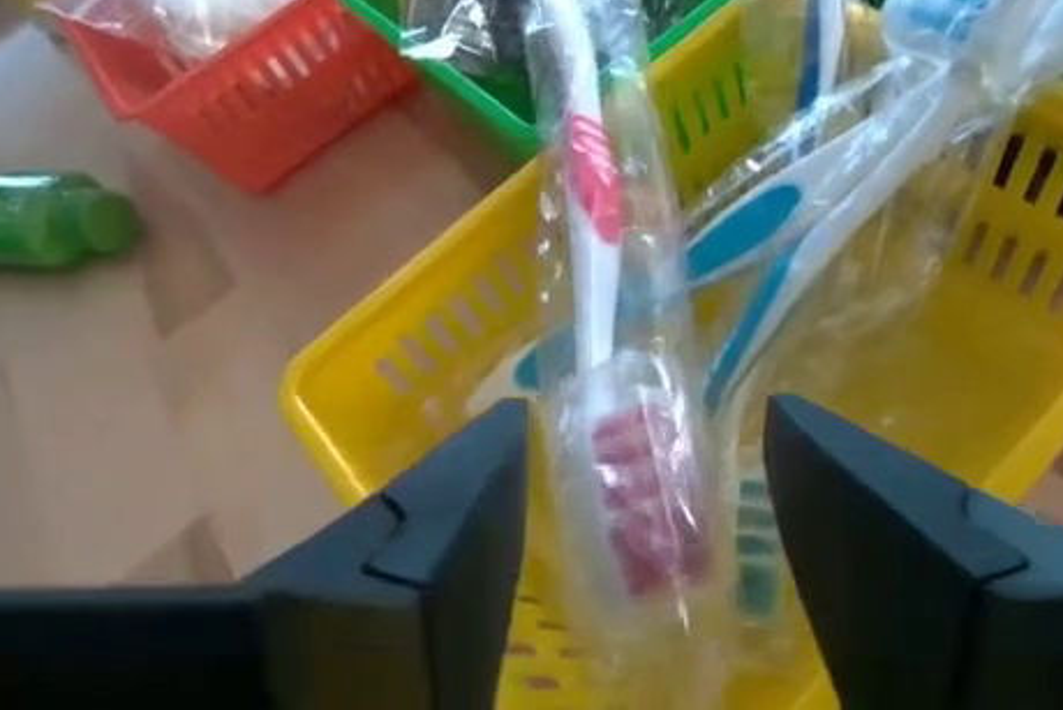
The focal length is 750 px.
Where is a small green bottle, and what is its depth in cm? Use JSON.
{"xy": [15, 220], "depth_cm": 27.0}
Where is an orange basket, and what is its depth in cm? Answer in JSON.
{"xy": [257, 107], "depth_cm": 25.1}
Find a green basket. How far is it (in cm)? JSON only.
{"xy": [484, 93], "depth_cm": 18.9}
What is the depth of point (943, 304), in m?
0.18
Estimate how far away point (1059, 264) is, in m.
0.16
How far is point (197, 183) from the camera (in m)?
0.29
